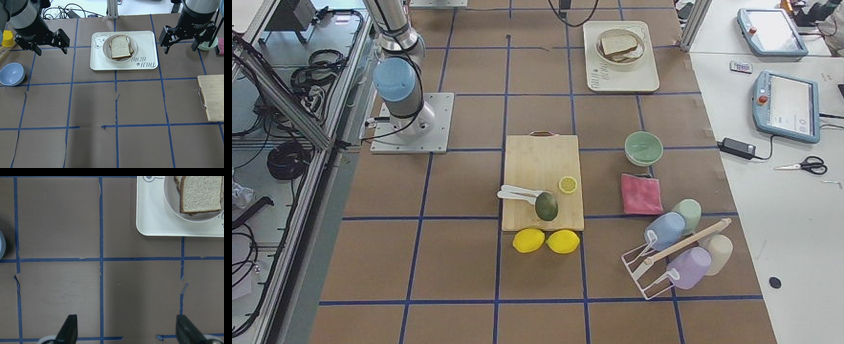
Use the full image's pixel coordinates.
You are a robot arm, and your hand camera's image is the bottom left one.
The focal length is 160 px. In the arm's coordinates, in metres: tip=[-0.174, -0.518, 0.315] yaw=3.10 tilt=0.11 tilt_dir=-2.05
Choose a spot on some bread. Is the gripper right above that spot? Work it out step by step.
Bread: pixel (200, 193)
Going straight down, the gripper lands at: (113, 279)
Offset right in the image ≈ 0.242 m
Offset up in the image ≈ 0.234 m
Image right, in the arm's axes = (cos(yaw), sin(yaw)) = (cos(3.10), sin(3.10)) = (-0.999, 0.042)
Image up, in the arm's axes = (-sin(yaw), cos(yaw)) = (-0.042, -0.999)
Move = offset right × image right + offset up × image up = 0.242 × (-0.999, 0.042) + 0.234 × (-0.042, -0.999) = (-0.252, -0.224) m
Target = tip + move = (-0.174, -0.518) + (-0.252, -0.224) = (-0.426, -0.742) m
Length of the move = √((-0.252)² + (-0.224)²) = 0.337 m
Lined up (within 0.02 m)? 0.337 ≥ 0.02, so no
